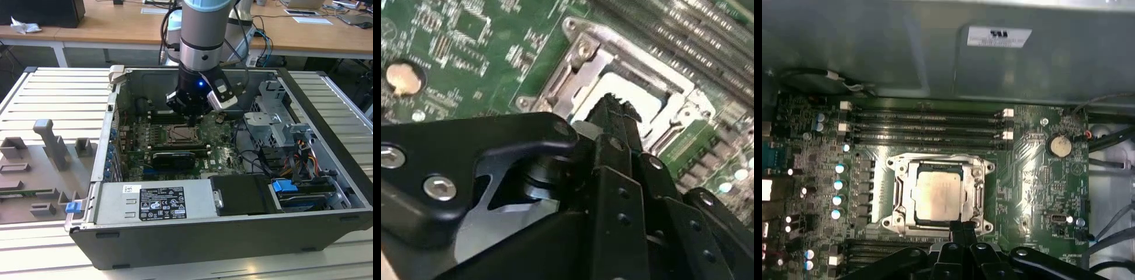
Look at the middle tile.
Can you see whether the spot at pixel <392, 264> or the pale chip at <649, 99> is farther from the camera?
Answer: the pale chip at <649, 99>
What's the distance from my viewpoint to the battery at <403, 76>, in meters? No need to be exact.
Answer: approximately 0.21 meters
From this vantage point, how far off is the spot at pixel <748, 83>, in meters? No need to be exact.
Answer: approximately 0.19 meters
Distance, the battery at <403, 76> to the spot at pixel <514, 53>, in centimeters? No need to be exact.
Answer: approximately 7 centimeters
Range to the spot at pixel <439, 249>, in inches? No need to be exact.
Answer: approximately 3 inches
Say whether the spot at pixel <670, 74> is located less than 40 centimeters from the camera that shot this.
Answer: yes
